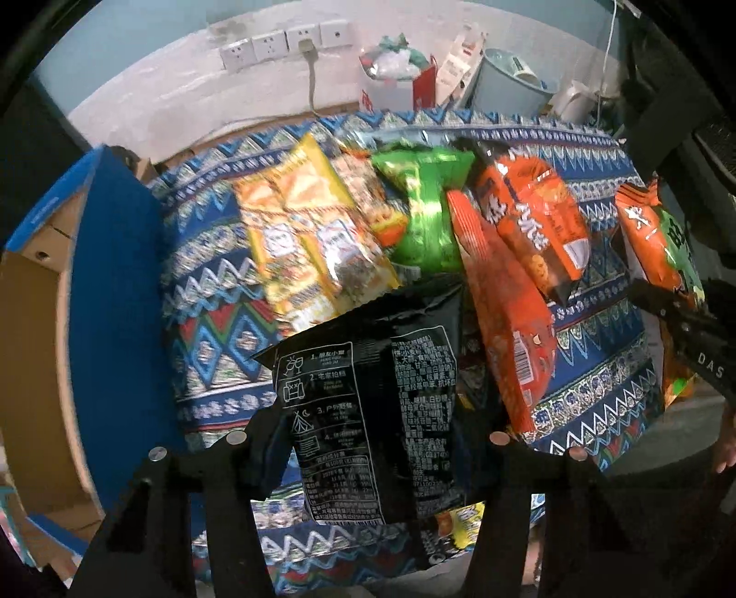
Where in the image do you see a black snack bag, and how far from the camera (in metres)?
(372,395), 0.092 metres

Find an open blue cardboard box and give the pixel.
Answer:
[106, 294]

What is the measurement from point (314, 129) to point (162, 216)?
0.175 metres

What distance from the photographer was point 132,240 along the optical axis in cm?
16.4

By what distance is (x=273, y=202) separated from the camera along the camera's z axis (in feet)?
0.598

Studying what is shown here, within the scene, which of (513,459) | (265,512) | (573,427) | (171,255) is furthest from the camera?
(171,255)

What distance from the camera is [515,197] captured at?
19.0 cm

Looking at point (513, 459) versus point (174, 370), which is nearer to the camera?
point (513, 459)

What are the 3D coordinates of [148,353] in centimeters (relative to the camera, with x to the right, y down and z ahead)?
(-16.5, 3.3, 16.6)

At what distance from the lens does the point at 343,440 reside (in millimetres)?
91

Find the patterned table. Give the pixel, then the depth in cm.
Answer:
(212, 331), 18.4 cm

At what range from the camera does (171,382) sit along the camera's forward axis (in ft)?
0.606

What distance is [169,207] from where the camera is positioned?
22.0 cm

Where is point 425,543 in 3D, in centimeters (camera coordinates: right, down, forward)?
(3.8, 15.1, 13.3)

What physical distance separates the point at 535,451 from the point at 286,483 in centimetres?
15.7

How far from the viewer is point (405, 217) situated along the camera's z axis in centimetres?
19.8

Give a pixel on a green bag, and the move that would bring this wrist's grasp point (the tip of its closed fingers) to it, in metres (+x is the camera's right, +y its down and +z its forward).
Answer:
[427, 215], offset (0.039, -0.093, 0.037)

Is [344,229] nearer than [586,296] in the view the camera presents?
Yes

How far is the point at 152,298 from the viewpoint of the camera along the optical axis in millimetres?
187

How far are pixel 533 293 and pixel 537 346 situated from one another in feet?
0.119

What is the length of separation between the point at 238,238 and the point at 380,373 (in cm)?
17.0
